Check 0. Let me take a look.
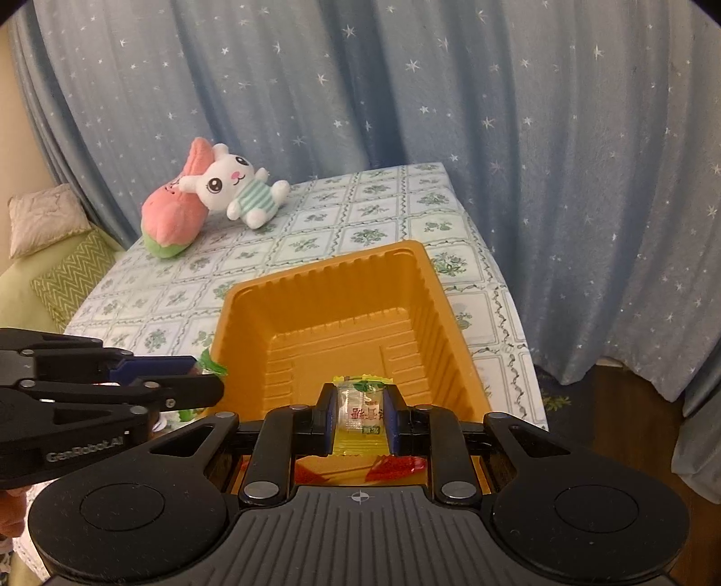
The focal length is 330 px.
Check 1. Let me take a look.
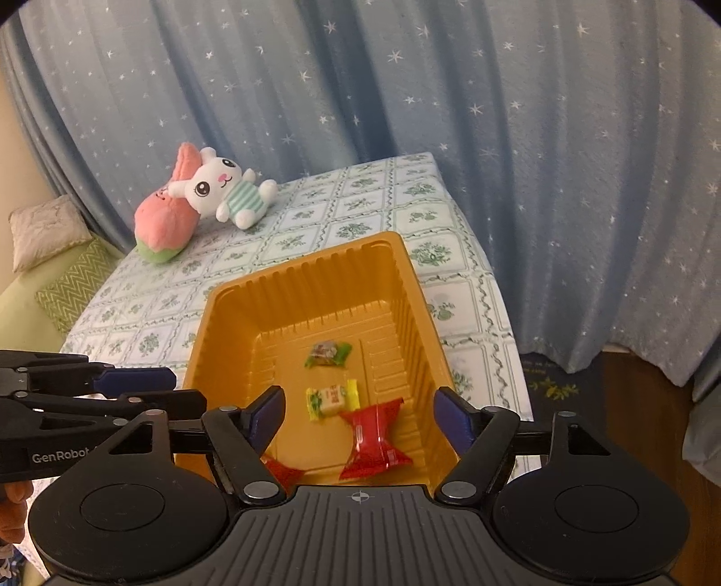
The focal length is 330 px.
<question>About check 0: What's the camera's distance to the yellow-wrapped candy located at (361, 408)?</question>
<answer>12.4 cm</answer>
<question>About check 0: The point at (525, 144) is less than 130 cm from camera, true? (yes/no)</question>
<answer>yes</answer>
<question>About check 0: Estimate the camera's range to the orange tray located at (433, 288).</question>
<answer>28.3 cm</answer>
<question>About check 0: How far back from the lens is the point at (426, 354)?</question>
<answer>29.5 cm</answer>
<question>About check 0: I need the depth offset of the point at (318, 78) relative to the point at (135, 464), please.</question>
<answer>50.3 cm</answer>
